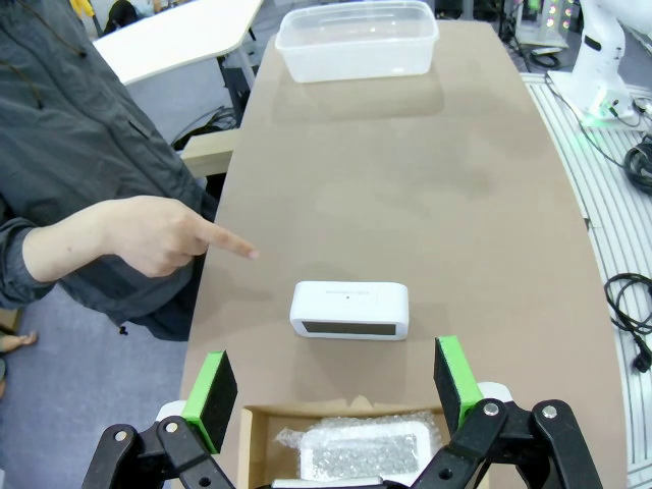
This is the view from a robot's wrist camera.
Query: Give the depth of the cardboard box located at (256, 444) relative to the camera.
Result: Roughly 0.347 meters.
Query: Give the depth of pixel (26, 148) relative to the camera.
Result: Roughly 0.382 meters.
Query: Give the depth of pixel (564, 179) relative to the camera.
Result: Roughly 0.527 meters.
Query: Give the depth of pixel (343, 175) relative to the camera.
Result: Roughly 0.593 meters.
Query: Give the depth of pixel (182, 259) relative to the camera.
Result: Roughly 0.379 meters.
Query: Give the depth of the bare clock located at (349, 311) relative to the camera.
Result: Roughly 0.402 meters.
